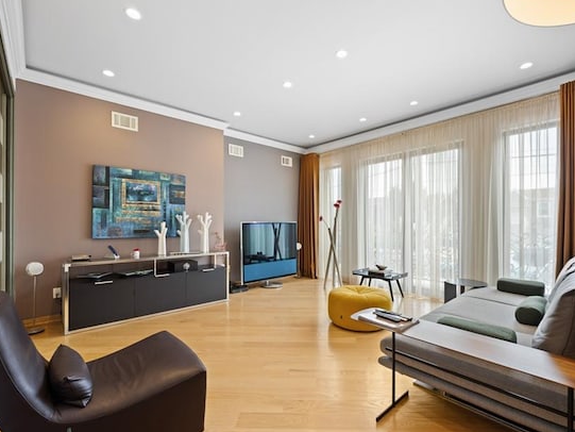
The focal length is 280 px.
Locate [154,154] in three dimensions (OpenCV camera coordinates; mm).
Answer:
(-1860, -861, 4108)

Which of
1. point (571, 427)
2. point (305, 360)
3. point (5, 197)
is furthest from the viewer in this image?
point (5, 197)

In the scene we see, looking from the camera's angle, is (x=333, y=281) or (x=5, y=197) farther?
(x=333, y=281)

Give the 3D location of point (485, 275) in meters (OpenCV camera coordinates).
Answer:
(2.61, 0.78, 3.62)

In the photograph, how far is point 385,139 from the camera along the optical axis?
4.85 m

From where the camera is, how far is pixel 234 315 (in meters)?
3.68

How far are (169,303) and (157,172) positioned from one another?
70.7 inches

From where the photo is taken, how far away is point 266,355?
8.37 feet

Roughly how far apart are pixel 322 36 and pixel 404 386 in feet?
9.60

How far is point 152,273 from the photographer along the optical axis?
12.1 feet

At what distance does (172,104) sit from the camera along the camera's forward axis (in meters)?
4.12

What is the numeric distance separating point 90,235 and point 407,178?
452 cm

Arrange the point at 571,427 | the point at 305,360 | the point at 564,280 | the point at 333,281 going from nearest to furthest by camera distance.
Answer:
the point at 571,427
the point at 564,280
the point at 305,360
the point at 333,281

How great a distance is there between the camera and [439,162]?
163 inches

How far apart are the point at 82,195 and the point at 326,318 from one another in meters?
3.33

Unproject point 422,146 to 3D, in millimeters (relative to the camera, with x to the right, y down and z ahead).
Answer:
(2108, -1081, 4339)

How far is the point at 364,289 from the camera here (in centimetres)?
340

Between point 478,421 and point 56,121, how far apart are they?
4.78 meters

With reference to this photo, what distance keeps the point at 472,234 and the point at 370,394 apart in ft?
9.13

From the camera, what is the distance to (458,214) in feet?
12.8

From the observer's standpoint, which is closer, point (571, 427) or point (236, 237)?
point (571, 427)

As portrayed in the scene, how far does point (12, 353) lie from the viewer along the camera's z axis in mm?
1244

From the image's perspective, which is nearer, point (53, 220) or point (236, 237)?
point (53, 220)
